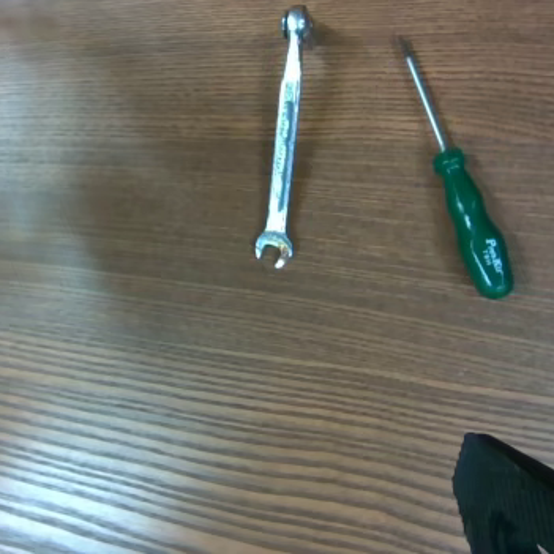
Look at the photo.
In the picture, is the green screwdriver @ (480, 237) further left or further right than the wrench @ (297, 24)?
right
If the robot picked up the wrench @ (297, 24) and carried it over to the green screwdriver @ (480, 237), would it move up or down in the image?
down
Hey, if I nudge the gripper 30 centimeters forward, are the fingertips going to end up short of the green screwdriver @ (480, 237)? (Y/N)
N
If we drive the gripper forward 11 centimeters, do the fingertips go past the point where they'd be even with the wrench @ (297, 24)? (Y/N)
N
